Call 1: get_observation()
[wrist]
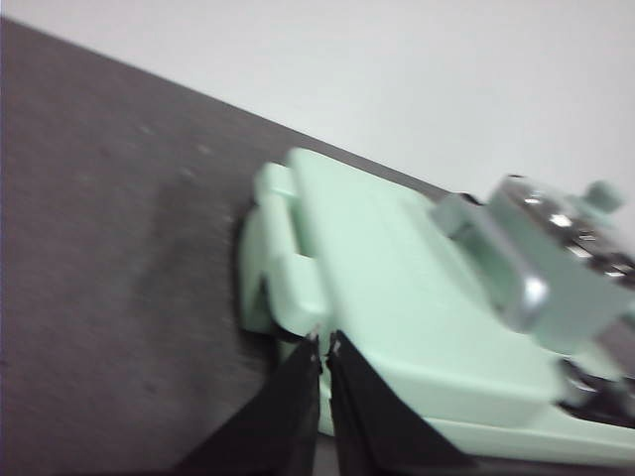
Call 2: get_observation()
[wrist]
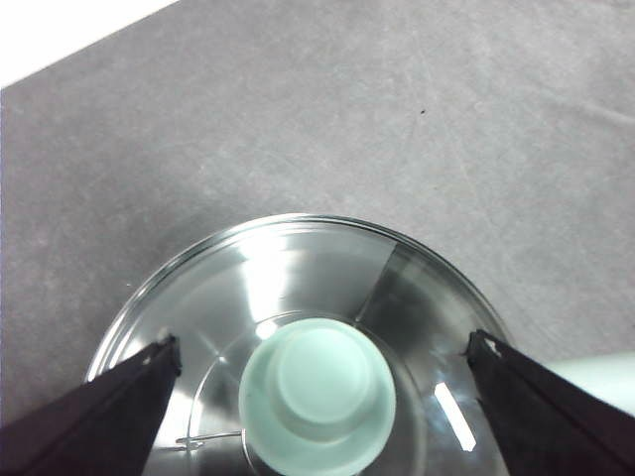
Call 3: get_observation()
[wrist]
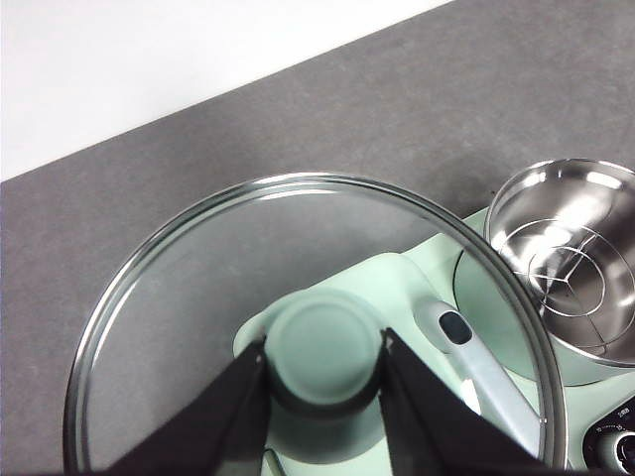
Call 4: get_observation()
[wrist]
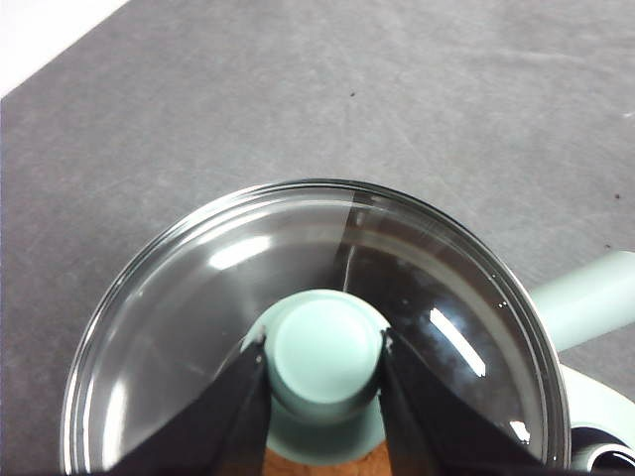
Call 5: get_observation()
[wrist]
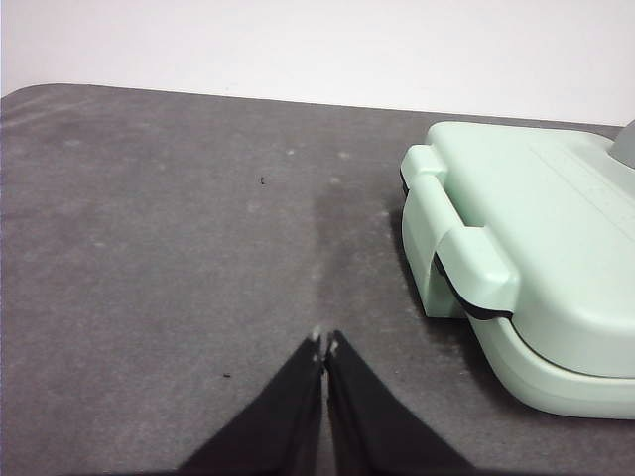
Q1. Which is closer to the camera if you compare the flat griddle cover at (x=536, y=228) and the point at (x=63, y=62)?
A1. the flat griddle cover at (x=536, y=228)

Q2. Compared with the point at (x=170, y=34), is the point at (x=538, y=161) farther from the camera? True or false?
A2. false

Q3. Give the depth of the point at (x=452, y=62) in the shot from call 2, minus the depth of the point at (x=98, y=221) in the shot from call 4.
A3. 119 millimeters

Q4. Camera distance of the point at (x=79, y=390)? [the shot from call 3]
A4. 143 millimeters

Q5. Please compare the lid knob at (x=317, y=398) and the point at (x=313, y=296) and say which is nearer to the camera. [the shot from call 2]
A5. the lid knob at (x=317, y=398)

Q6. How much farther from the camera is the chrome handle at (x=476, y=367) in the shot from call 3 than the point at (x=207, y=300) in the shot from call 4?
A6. 108 millimeters

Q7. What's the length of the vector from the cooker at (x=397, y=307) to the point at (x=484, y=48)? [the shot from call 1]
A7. 604 millimeters

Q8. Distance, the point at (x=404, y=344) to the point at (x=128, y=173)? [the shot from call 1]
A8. 299 millimeters

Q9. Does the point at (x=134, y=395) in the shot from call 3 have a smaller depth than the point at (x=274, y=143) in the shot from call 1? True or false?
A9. true

